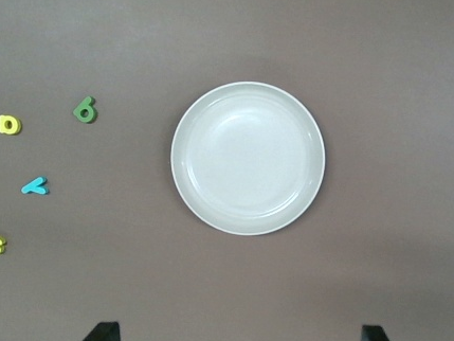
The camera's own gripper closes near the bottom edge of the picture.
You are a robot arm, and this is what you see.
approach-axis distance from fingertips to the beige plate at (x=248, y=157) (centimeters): 39
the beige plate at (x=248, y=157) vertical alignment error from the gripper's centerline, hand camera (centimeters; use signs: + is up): 5
